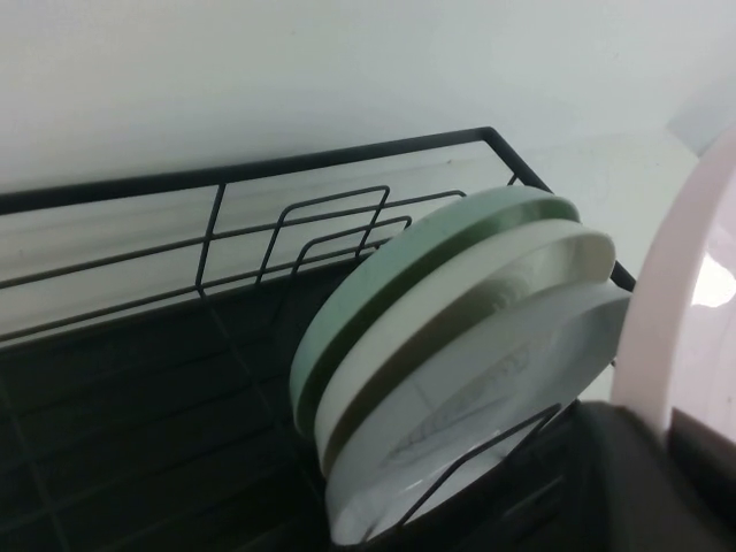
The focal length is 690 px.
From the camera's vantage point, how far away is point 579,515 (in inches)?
4.16

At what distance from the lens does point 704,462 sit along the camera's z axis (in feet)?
0.30

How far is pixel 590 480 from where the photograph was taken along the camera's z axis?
98mm

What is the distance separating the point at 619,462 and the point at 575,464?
2.2 centimetres

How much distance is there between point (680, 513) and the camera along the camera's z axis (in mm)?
77

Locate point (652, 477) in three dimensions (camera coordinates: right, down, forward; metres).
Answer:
(0.035, 0.023, 0.085)

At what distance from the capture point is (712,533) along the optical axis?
73mm

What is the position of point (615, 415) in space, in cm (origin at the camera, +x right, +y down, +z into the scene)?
(3.8, 2.0, 10.5)

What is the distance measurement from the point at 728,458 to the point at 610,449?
1.5 cm

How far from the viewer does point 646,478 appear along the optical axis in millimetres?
85

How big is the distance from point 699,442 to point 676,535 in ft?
0.09

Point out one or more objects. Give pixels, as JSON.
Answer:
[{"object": "white plate", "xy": [483, 403]}, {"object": "small wire holder", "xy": [345, 224]}, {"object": "green plate", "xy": [380, 276]}]

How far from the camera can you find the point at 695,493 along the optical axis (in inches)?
3.24

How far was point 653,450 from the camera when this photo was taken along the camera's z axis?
0.09 meters
